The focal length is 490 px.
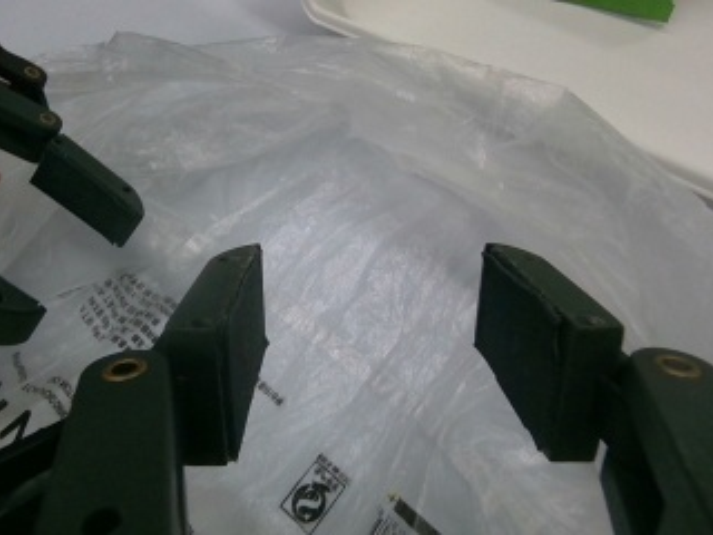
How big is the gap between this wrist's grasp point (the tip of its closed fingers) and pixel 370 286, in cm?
7.9

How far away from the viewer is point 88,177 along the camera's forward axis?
16.9cm

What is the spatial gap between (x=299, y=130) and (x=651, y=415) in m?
0.200

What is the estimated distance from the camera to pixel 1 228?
228mm

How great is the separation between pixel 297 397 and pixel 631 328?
11.9cm

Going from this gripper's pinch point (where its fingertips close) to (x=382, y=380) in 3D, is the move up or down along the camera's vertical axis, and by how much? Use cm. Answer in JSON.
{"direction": "down", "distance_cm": 3.4}

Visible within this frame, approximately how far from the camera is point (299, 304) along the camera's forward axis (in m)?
0.193

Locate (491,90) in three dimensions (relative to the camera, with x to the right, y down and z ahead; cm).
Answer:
(5.9, -7.8, 21.4)

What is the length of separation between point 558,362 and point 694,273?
134 millimetres

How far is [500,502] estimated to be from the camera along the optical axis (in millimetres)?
148

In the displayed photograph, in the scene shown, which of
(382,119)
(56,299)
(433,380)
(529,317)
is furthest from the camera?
(382,119)

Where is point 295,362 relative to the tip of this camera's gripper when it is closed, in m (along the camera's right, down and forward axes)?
(-0.029, 0.029, 0.069)

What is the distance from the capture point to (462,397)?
0.544 feet

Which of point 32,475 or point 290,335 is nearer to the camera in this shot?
point 32,475

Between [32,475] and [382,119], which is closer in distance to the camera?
[32,475]

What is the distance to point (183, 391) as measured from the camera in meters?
0.072

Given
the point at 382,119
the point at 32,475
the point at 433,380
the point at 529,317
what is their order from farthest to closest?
the point at 382,119 → the point at 433,380 → the point at 529,317 → the point at 32,475

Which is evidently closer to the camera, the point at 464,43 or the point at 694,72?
the point at 694,72

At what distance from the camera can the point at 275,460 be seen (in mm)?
165

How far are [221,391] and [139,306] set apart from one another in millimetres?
143

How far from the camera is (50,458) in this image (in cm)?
6.4

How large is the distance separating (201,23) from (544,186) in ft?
0.758

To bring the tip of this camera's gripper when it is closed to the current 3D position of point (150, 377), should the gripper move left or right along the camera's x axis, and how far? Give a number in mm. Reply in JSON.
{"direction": "left", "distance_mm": 34}

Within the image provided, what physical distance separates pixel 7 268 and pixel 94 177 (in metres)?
0.089

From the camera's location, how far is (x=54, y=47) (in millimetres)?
308

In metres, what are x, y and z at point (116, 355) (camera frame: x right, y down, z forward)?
(-0.035, 0.013, 0.071)

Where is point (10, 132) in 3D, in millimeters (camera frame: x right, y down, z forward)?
(-119, -46, 162)
